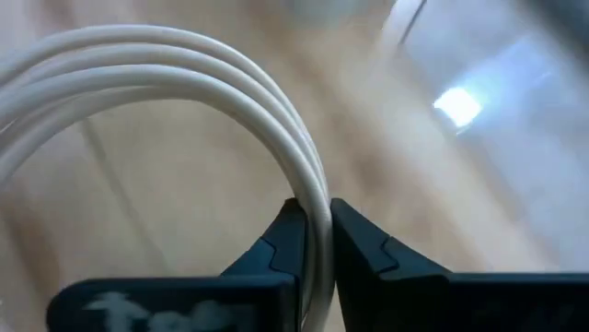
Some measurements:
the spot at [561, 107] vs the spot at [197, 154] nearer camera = the spot at [197, 154]
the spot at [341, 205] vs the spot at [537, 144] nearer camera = the spot at [341, 205]
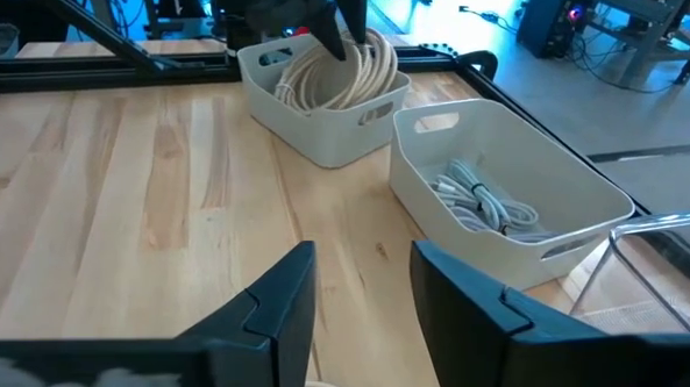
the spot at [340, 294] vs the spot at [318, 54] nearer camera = the spot at [340, 294]
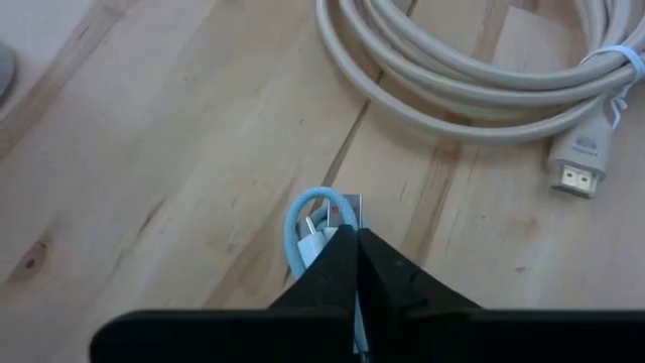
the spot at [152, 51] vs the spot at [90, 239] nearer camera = the spot at [90, 239]
